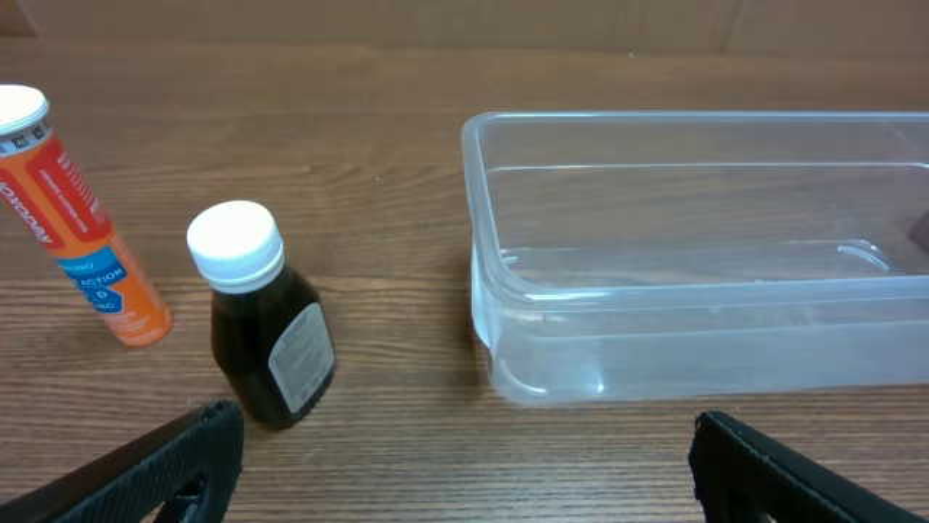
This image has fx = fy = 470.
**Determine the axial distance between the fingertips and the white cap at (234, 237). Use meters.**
0.078

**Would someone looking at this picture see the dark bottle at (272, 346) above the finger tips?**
yep

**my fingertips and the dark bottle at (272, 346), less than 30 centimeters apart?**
yep

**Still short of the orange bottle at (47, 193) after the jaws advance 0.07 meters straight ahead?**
yep

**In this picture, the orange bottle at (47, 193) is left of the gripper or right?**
left

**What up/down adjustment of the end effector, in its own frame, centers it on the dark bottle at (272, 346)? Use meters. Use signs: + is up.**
-0.040

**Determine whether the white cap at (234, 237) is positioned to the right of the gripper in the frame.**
nope

